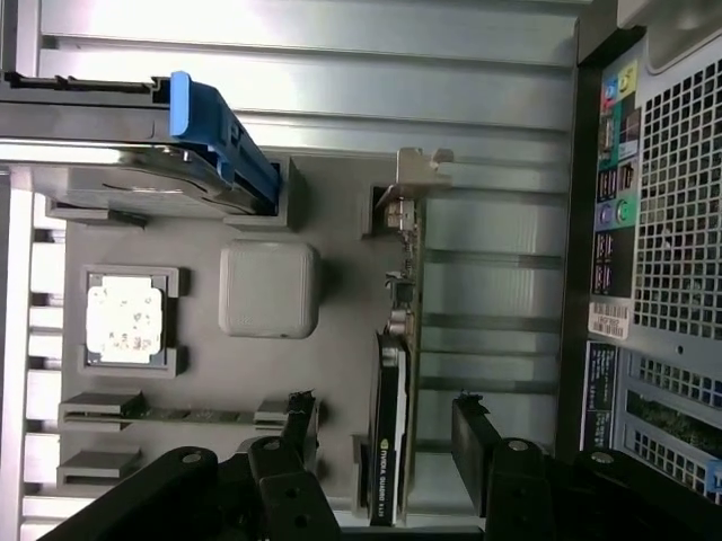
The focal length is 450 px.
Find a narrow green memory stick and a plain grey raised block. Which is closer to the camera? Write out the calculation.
Narrow green memory stick: pixel (168, 415), depth ≈ 25.5 cm
Plain grey raised block: pixel (269, 287), depth ≈ 13.1 cm
Depths: 13.1 < 25.5
Closer: plain grey raised block
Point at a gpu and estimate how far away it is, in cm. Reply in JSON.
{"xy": [396, 371], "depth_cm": 19.6}
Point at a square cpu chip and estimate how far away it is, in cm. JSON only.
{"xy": [123, 317], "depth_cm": 25.5}
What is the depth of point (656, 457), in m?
0.23
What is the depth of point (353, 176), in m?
0.27
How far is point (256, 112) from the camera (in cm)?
27.5
